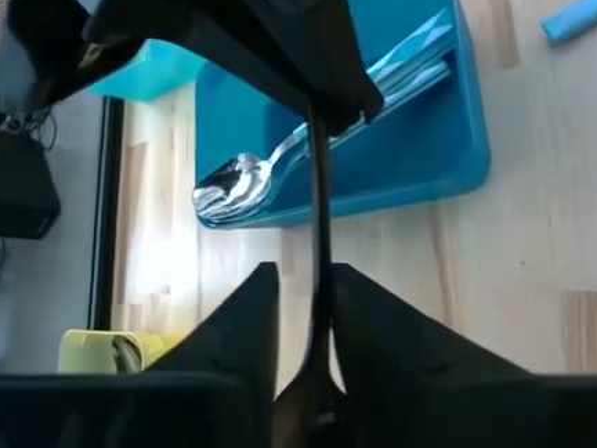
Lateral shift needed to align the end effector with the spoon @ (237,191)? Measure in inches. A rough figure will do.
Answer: Left 1 in
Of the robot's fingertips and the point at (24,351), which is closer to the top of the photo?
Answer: The robot's fingertips
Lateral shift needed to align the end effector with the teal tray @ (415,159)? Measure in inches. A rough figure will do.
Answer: Right 3 in
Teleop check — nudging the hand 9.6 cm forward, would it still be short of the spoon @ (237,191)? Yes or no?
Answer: Yes
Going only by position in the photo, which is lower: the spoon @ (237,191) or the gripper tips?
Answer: The gripper tips
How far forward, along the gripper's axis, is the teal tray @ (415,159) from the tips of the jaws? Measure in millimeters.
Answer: 179 mm
